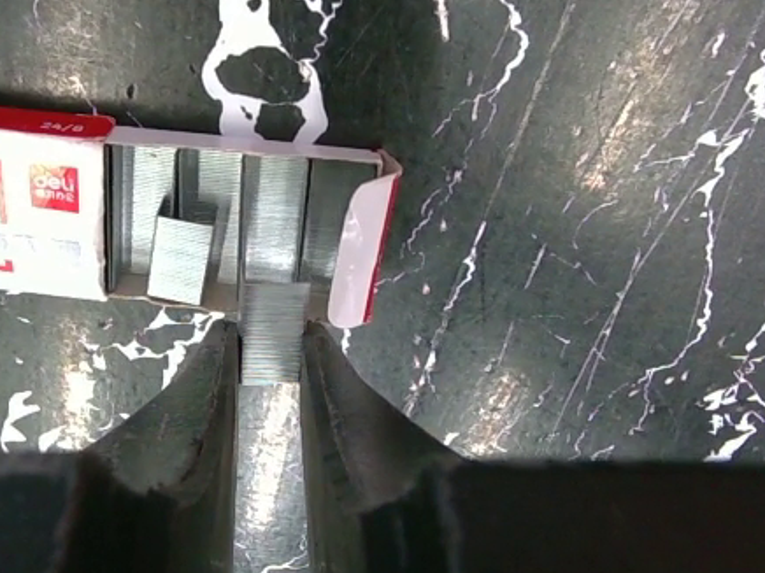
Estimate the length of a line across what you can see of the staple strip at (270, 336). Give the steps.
Real size ≈ 2.1 cm
Edge pixels: (267, 384), (275, 283)
Size in pixels = √((275 − 267)² + (384 − 283)²) = 101 px
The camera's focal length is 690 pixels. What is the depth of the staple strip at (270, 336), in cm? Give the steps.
Distance = focal length × real size / size in pixels = 690 × 2.1 / 101 = 14.3 cm
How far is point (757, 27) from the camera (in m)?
0.12
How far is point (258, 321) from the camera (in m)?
0.14
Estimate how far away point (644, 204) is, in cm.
14.6
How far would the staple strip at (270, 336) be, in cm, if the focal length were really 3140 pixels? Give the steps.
Distance = focal length × real size / size in pixels = 3140 × 2.1 / 101 = 65.3 cm
